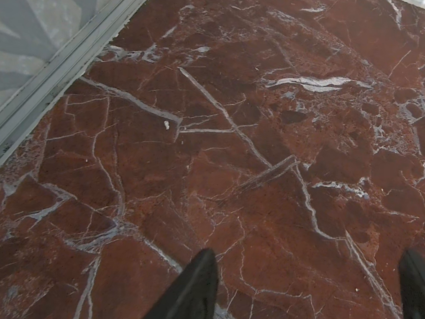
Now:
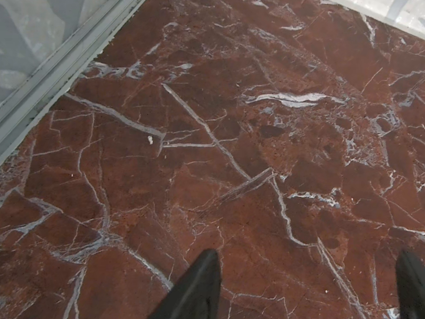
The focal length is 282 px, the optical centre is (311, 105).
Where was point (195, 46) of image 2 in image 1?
[213, 29]
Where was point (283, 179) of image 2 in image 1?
[307, 167]
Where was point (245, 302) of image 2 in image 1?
[268, 298]
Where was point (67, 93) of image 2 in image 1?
[82, 77]
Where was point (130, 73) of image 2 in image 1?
[146, 57]
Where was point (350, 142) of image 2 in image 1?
[378, 129]
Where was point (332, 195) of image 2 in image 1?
[360, 185]
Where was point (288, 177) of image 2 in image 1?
[311, 165]
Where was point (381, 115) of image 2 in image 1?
[411, 100]
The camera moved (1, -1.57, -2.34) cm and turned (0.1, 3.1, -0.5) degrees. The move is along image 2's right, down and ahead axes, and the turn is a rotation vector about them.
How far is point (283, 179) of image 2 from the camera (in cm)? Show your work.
In image 1: (307, 167)
Lens distortion: small, but non-square pixels can throw off triangulation
Depth by eye: about 29.7 cm
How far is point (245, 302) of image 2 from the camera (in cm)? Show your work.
In image 1: (268, 298)
Lens distortion: small, but non-square pixels can throw off triangulation
Depth by eye: about 24.0 cm
